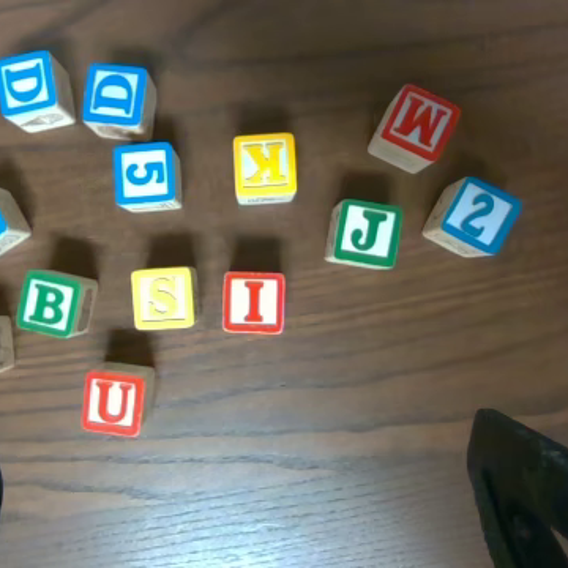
distance the yellow block @ (164, 286) to the red-framed cube @ (251, 289) (centimeters): 4.3
the yellow block @ (164, 286) width, estimated (centimeters): 3.1
object width the red-framed cube @ (251, 289) (centimeters): 2.9
the yellow-edged block @ (262, 150) aperture needed (centimeters): 2.9
